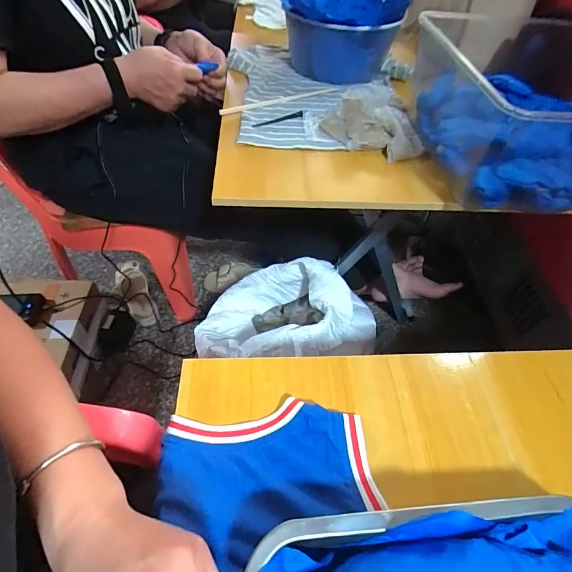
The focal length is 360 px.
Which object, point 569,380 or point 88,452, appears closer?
point 88,452

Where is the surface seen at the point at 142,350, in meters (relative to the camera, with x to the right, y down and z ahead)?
(-0.366, 0.164, 0.909)

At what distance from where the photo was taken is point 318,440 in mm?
310

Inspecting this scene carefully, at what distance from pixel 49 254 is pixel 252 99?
0.888 m

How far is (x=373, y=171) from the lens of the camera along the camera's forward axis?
1.838ft

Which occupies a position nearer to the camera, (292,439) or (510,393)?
(292,439)

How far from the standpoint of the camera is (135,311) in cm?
95.1

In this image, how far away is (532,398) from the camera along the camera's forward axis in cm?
36.9

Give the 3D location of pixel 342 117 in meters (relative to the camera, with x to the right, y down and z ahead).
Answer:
(0.097, -0.286, 0.606)

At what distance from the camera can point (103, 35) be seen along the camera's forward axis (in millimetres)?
653

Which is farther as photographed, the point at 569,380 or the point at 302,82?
the point at 302,82

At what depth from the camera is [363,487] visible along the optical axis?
0.968 feet

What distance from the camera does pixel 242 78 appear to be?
0.733 meters

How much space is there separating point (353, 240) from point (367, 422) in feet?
1.595

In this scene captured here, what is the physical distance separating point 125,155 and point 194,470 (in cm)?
57.7

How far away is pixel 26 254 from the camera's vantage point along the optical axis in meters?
1.169

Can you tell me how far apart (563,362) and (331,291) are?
361 millimetres

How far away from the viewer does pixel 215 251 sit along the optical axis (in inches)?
45.55

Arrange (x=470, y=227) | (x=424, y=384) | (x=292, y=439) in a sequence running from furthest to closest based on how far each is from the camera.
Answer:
(x=470, y=227) → (x=424, y=384) → (x=292, y=439)

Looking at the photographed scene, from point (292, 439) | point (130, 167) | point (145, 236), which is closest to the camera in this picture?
point (292, 439)

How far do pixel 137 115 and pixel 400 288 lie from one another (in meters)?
0.772

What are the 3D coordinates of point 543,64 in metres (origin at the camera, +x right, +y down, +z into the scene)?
(0.607, -0.523, 0.841)

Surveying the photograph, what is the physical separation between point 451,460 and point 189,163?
63.5 cm
